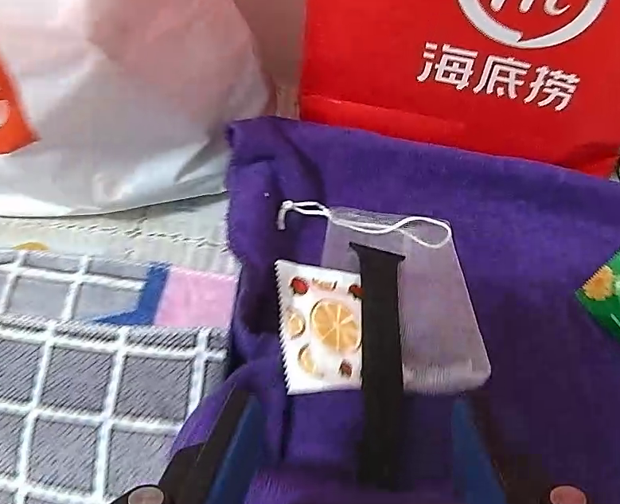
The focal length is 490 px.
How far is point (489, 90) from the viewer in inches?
10.36

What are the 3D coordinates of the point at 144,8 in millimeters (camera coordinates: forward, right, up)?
(180, -71, 102)

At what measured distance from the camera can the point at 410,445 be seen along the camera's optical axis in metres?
0.21

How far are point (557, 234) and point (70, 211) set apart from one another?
0.31m

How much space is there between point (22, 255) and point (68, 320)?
0.06m

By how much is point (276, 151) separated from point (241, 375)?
129 mm

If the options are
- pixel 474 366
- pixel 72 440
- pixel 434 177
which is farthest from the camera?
pixel 434 177

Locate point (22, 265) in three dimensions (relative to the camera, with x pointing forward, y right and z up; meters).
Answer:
(0.252, -0.169, -0.005)

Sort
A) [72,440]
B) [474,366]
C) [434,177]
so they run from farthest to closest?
[434,177] → [474,366] → [72,440]

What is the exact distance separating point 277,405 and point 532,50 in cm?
22.9

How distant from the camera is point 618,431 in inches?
8.63

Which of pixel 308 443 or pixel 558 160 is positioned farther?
pixel 558 160

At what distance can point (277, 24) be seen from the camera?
29.8 cm

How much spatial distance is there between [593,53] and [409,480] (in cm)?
25.0

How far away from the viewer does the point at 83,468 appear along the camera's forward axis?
0.638 ft

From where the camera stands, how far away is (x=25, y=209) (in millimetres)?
263

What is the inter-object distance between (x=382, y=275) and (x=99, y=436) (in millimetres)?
167

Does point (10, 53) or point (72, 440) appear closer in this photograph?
point (10, 53)

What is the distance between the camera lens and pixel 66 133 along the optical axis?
20.3cm

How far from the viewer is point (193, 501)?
2.99 inches

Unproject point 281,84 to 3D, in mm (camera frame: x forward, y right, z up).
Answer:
(306, -20, 109)

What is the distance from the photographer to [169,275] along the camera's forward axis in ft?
0.86
